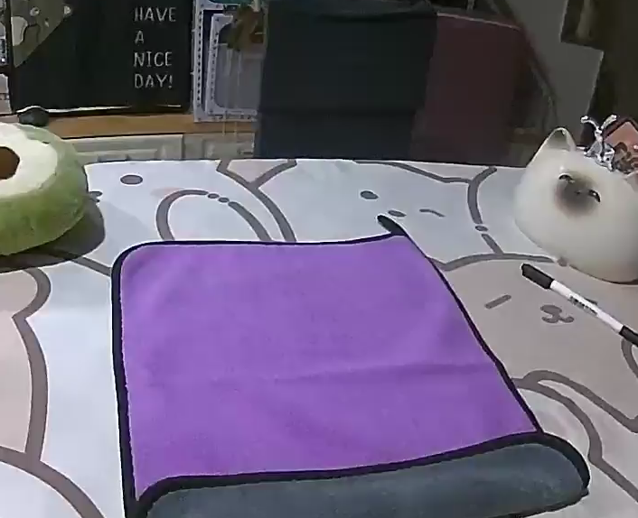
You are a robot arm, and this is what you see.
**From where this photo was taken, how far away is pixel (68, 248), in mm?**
587

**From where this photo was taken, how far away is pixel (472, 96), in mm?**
2193

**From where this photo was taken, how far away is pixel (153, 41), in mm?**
2137

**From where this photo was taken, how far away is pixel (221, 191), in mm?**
715

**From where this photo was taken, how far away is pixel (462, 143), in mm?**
2292

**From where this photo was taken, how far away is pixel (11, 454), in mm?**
378

